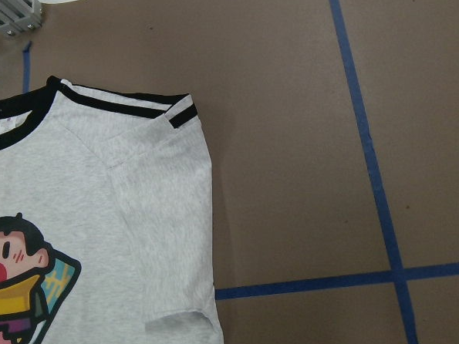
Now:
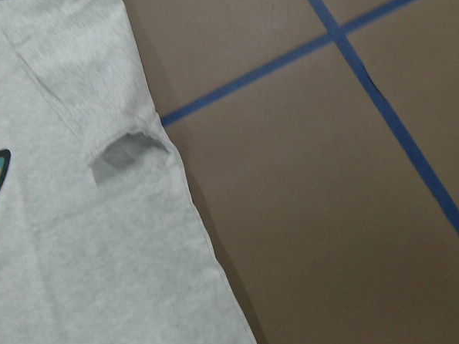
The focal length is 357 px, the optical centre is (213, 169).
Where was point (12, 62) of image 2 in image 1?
[101, 178]
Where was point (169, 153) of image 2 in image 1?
[214, 331]
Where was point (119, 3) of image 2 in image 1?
[207, 162]
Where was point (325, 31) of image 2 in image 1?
[388, 268]
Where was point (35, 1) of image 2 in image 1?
[134, 132]
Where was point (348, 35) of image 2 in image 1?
[409, 282]
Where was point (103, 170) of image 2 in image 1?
[154, 323]
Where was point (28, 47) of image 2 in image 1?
[118, 172]
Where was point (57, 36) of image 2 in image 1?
[145, 172]
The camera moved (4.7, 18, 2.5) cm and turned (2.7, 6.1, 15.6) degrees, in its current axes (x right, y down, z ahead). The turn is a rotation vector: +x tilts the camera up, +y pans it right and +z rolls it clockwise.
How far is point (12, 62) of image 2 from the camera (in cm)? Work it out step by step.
In image 1: (101, 178)
Lens distortion: small
Corrected for the turn = (101, 178) rotated by (-2.7, -6.1, -15.6) degrees = (67, 232)
Disparity in y = 232 − 62 = 170 px
Pixels from centre = 232 − 169 = 63 px
Depth = (focal length × move down − pixels from centre × move ahead) ÷ disparity = (357 × 18 − 63 × 2.5) ÷ 170 = (6426 − 157.5) ÷ 170 = 6268.5 ÷ 170 = 36.9 cm
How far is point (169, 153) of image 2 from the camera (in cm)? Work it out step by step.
In image 1: (214, 331)
Lens distortion: small
Corrected for the turn = (214, 331) rotated by (-2.7, -6.1, -15.6) degrees = (223, 350)
Disparity in y = 350 − 153 = 197 px
Pixels from centre = 350 − 169 = 181 px
Depth = (focal length × move down − pixels from centre × move ahead) ÷ disparity = (357 × 18 − 181 × 2.5) ÷ 197 = (6426 − 452.5) ÷ 197 = 5973.5 ÷ 197 = 30.3 cm
